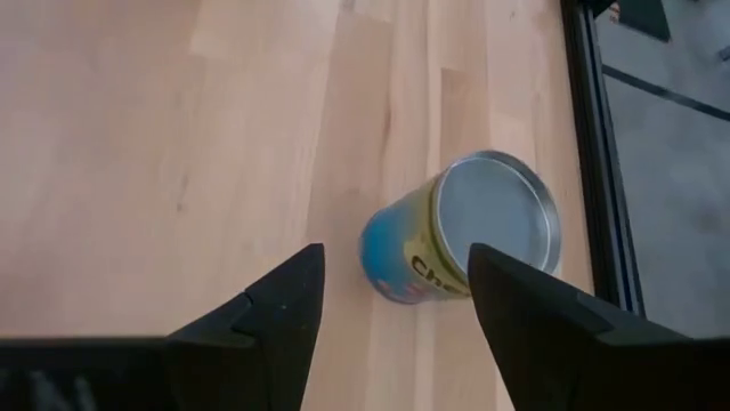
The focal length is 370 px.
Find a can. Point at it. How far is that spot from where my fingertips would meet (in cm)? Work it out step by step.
Where the fingertips would meet: at (401, 268), depth ≈ 10.9 cm
Can: at (485, 203), depth ≈ 16.5 cm
Forward = object depth - fingertip depth = 16.5 - 10.9 = 5.6 cm
Right of the fingertips ≈ 4.3 cm
Down from the fingertips ≈ -1.9 cm
Total distance = √(forward² + right² + down²) = √(5.6² + 4.3² + (-1.9)²) = 7.3 cm
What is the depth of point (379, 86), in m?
0.285
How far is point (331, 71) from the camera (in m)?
0.274
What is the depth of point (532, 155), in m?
0.320
